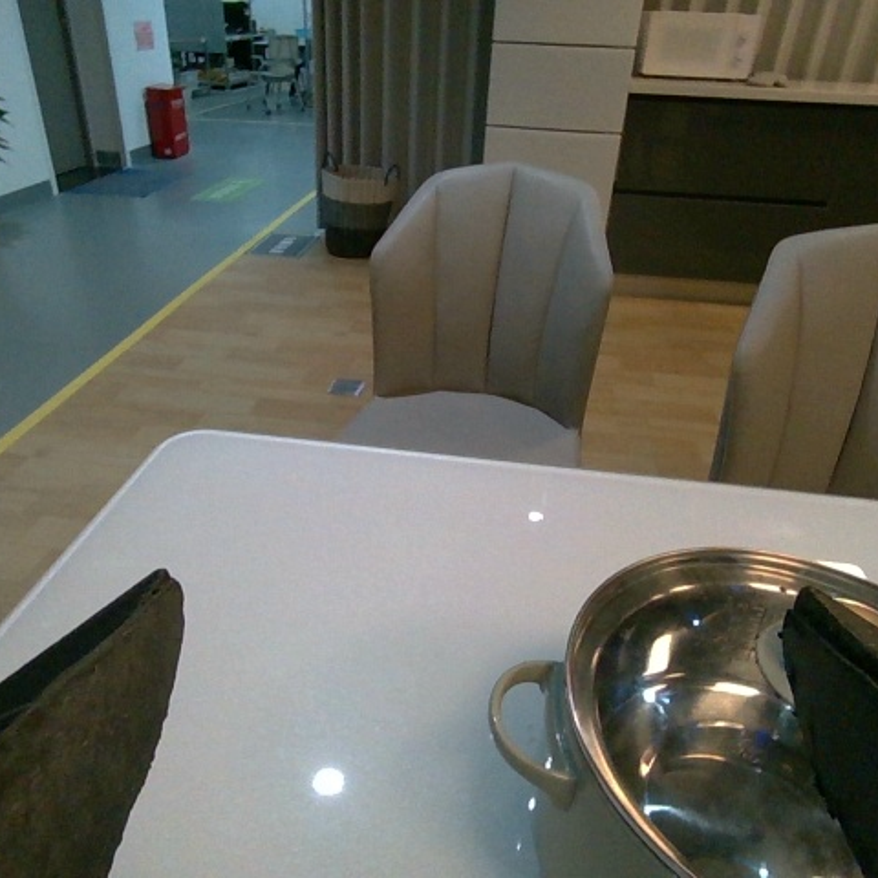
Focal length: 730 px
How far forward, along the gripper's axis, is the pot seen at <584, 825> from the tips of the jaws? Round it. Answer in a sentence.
The forward offset of the pot seen at <584, 825> from the gripper's fingertips along the gripper's pointing direction is 12cm.

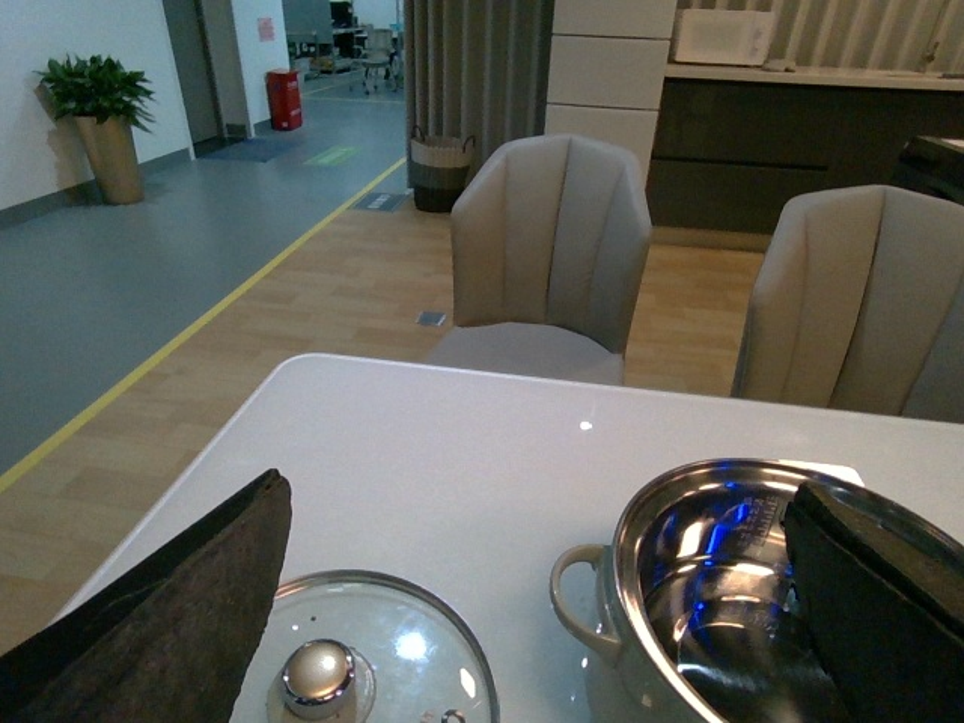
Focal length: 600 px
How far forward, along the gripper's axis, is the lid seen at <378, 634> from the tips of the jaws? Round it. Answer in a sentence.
The forward offset of the lid seen at <378, 634> from the gripper's fingertips along the gripper's pointing direction is 22cm.

